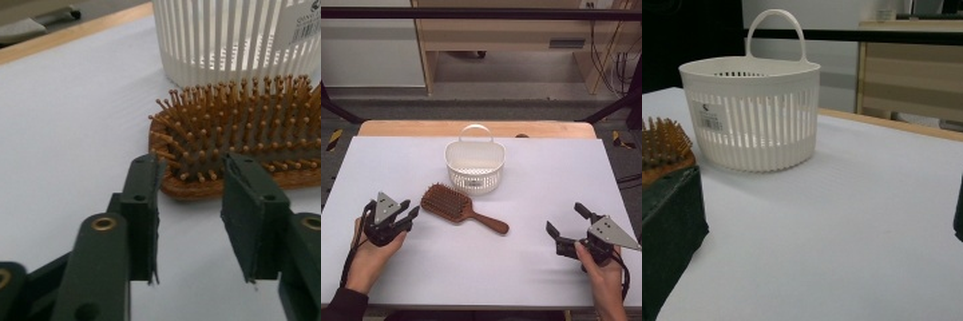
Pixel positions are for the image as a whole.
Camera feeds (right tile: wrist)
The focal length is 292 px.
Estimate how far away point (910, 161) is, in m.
0.332
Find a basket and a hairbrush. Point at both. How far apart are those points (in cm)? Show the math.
Basket: at (752, 114), depth ≈ 27.9 cm
Hairbrush: at (647, 151), depth ≈ 29.1 cm
Offset in the image plane ≈ 11.3 cm
Depth offset = 29.1 - 27.9 = 1.2 cm
Distance = √(offset in the image plane² + depth offset²) = √(11.3² + 1.2²) = 11.4 cm
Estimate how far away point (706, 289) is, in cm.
17.9
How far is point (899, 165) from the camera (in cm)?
32.3
